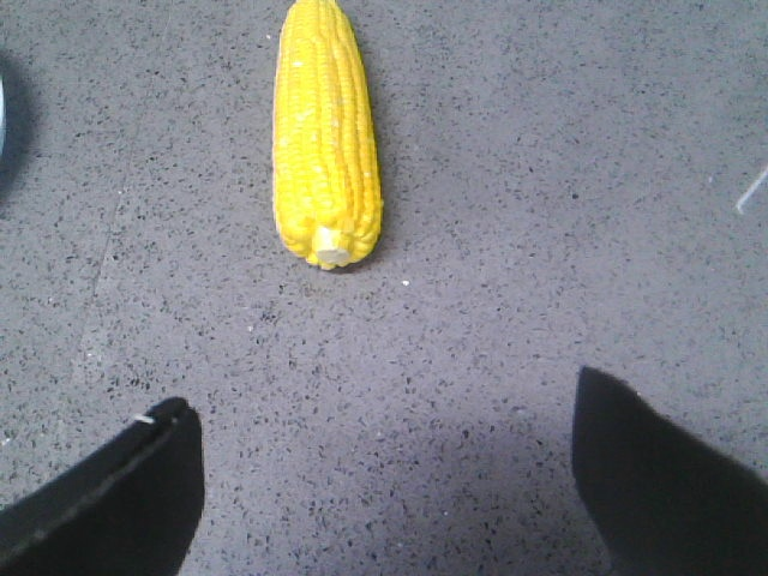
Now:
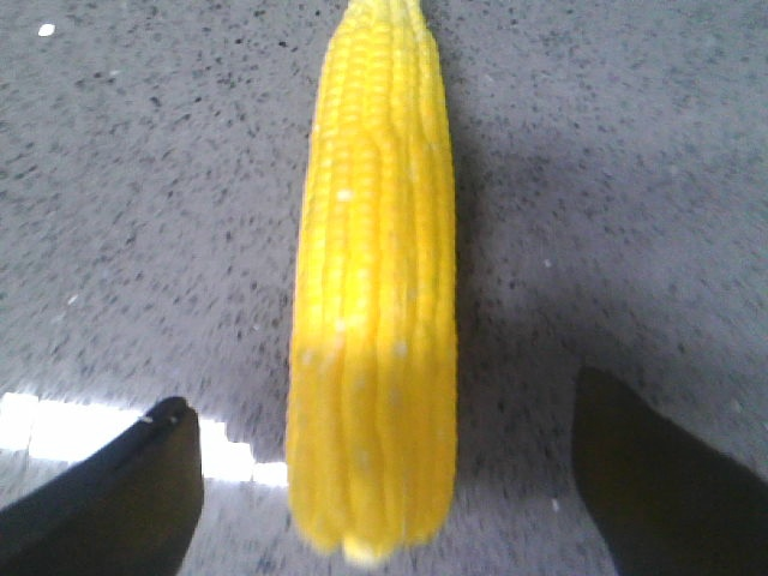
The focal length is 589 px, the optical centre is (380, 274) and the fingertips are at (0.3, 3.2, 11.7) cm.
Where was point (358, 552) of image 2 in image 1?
[322, 238]
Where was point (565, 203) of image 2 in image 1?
[442, 103]
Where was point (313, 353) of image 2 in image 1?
[284, 137]
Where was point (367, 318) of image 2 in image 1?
[314, 111]
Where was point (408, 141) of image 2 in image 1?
[331, 40]
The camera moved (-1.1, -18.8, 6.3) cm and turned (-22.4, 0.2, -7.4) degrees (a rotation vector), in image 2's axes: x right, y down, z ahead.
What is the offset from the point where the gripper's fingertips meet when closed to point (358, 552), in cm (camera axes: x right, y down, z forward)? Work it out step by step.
Same point in image 1: (322, 238)
Lens distortion: small
Corrected for the turn = (322, 238) rotated by (22.4, -0.2, 7.4) degrees = (335, -20)
Parallax in y = -20 - 552 = -572 px
Pixels from centre = -20 - 274 = -294 px
Depth = (focal length × move down - pixels from centre × move ahead) / parallax = (589 × (-18.8) - (-294) × 6.3) / (-572) = (-11073.2 - (-1852.2)) / (-572) = -9221 / (-572) = 16.1 cm
Right of the camera = (x - centre x) × depth / focal length = (358 - 380) × 16.1 / 589 = -0.6 cm
Down from the camera = (y - centre y) × depth / focal length = (552 - 274) × 16.1 / 589 = 7.6 cm
From the fingertips = (right, down, depth) - fingertips = (-0.6, 7.6, 16.1) - (0.3, 3.2, 11.7) = (-0.9, 4.4, 4.4) cm
Between the fingers? no
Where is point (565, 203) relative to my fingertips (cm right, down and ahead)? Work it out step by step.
Same point in image 1: (442, 103)
Lens distortion: small
Corrected for the turn = (442, 103) rotated by (22.4, -0.2, 7.4) degrees = (497, -182)
Parallax in y = -182 - 203 = -385 px
Pixels from centre = -182 - 274 = -456 px
Depth = (focal length × move down - pixels from centre × move ahead) / parallax = (589 × (-18.8) - (-456) × 6.3) / (-385) = (-11073.2 - (-2872.8)) / (-385) = -8200.4 / (-385) = 21.3 cm
Right of the camera = (x - centre x) × depth / focal length = (565 - 380) × 21.3 / 589 = 6.7 cm
Down from the camera = (y - centre y) × depth / focal length = (203 - 274) × 21.3 / 589 = -2.6 cm
From the fingertips = (right, down, depth) - fingertips = (6.7, -2.6, 21.3) - (0.3, 3.2, 11.7) = (6.4, -5.8, 9.6) cm
Between the fingers? no
